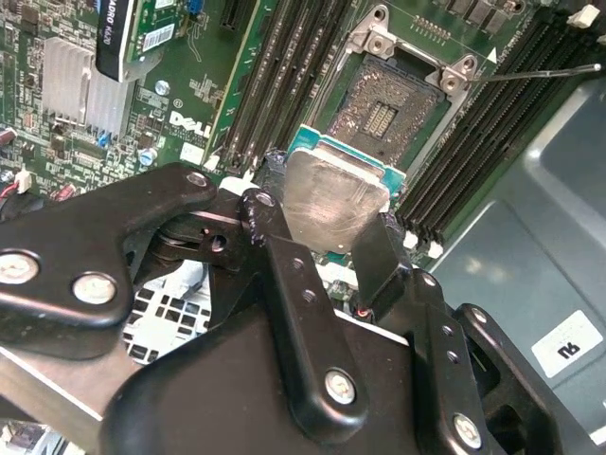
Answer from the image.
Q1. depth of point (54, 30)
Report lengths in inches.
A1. around 7.7 in

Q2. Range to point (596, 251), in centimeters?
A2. around 16.8 cm

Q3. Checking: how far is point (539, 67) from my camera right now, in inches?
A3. around 7.9 in

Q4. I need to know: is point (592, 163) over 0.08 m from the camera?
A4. yes

